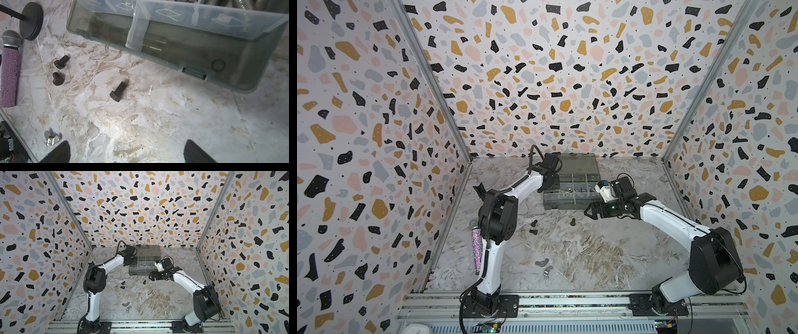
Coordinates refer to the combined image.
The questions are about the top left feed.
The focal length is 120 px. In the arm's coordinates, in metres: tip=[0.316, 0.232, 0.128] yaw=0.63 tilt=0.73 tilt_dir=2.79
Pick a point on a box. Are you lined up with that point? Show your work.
Box: pixel (197, 52)
Spot straight below the gripper: (157, 121)
Gap right in the image ≈ 0.063 m
Gap up in the image ≈ 0.098 m
Image right, in the arm's axes = (cos(yaw), sin(yaw)) = (cos(0.63), sin(0.63)) = (0.808, 0.589)
Image up, in the arm's axes = (-sin(yaw), cos(yaw)) = (-0.589, 0.808)
Move = gap right × image right + gap up × image up = 0.063 × (0.808, 0.589) + 0.098 × (-0.589, 0.808) = (-0.007, 0.116) m
Goal = tip + move = (0.316, 0.232) + (-0.007, 0.116) = (0.309, 0.348) m
Distance to move = √((-0.007)² + 0.116²) = 0.116 m
Lined up (within 0.02 m)? 0.116 ≥ 0.02, so no
